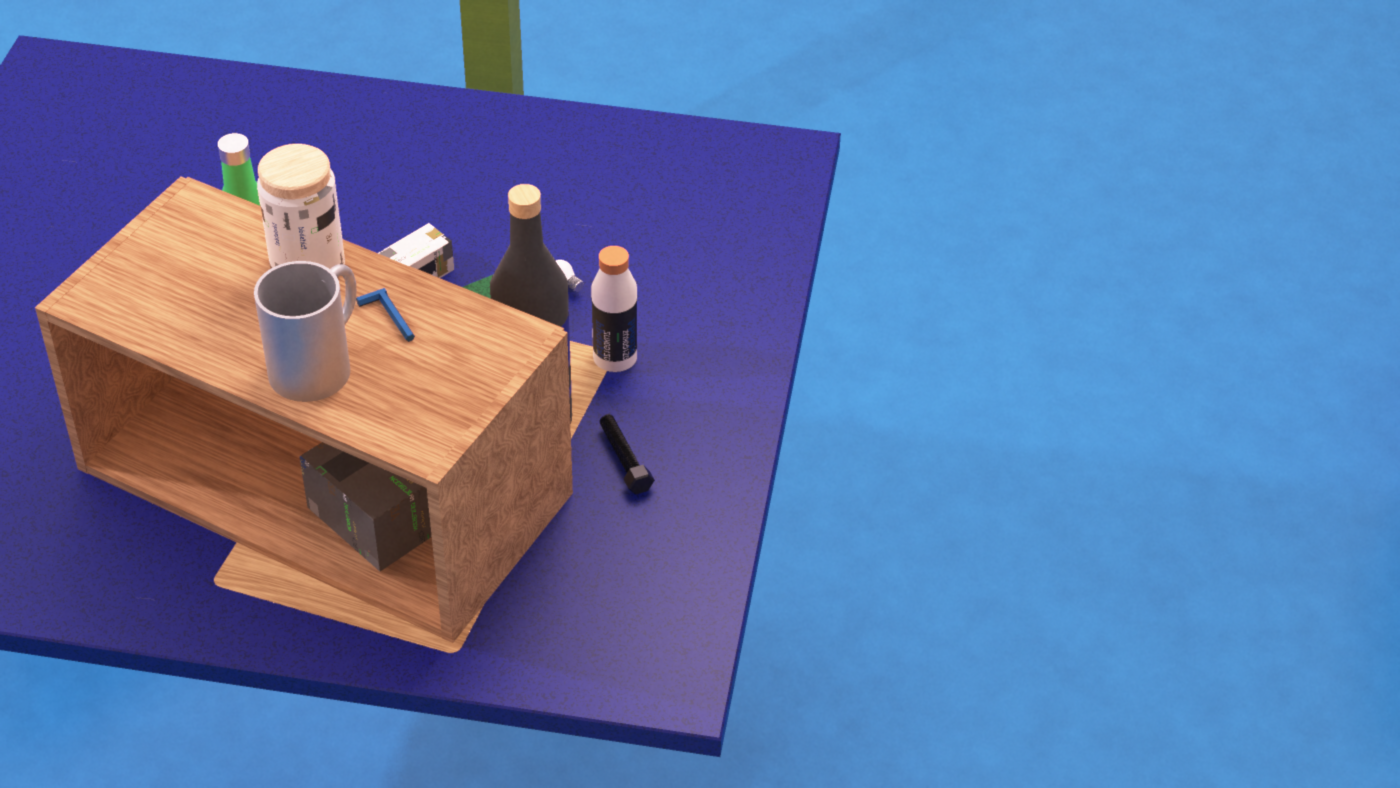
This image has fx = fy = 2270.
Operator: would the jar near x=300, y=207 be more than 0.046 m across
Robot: Yes.
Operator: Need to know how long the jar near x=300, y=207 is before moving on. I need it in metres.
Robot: Approx. 0.11 m.
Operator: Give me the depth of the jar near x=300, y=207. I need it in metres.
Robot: Approx. 2.06 m.
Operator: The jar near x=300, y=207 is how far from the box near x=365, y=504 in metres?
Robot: Approx. 0.29 m.
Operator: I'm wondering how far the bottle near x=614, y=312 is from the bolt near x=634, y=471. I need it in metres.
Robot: Approx. 0.18 m.
